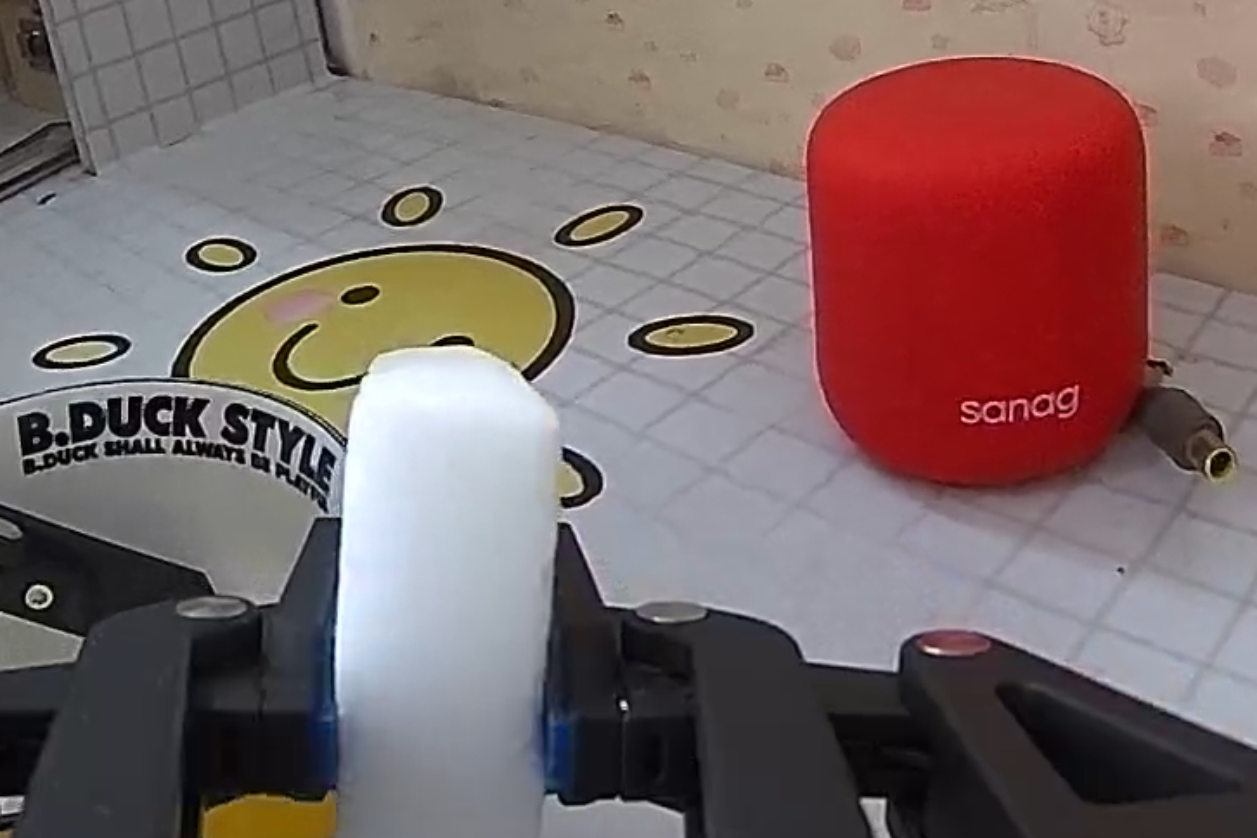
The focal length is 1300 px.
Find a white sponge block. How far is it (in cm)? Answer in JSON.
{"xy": [451, 478], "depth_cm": 9.9}
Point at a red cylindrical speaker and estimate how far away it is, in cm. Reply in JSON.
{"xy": [980, 198], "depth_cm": 23.9}
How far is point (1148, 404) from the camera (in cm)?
25.8
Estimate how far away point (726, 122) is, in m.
0.46
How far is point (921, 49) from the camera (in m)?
0.38
